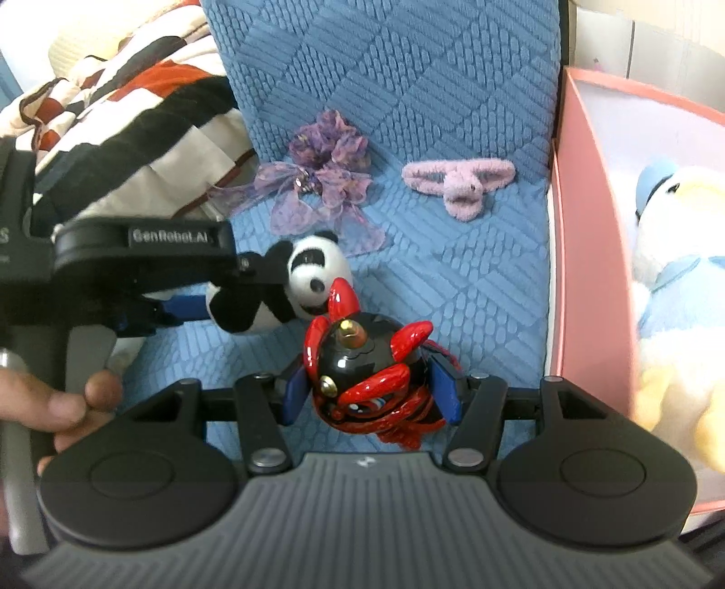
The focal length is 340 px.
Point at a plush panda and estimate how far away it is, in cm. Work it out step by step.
Position in the image: (316, 260)
Edges: (206, 303), (349, 266)
Size in pixels = sqrt((349 - 206)**2 + (303 - 266)**2) = 148 px
True size ~ 10.5 cm
Distance = focal length * true size / size in pixels = 340 * 10.5 / 148 = 24.1 cm
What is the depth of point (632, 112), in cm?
21.3
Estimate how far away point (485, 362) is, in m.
0.215
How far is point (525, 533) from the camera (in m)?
0.036
